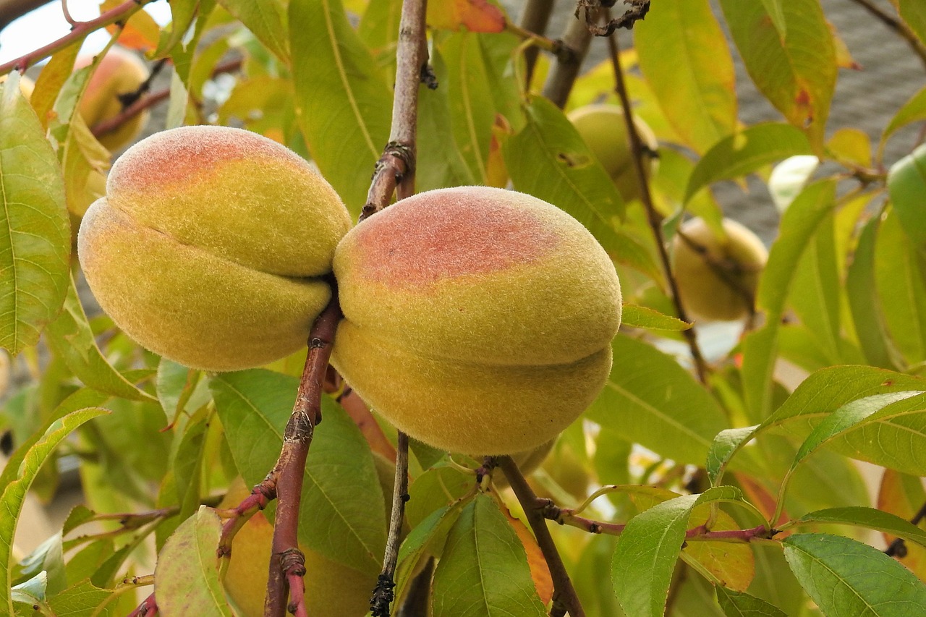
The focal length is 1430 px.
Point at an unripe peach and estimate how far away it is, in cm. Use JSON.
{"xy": [476, 317], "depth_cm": 28.6}
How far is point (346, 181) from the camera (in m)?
0.41
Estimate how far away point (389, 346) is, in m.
0.30
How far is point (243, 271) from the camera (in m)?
0.30
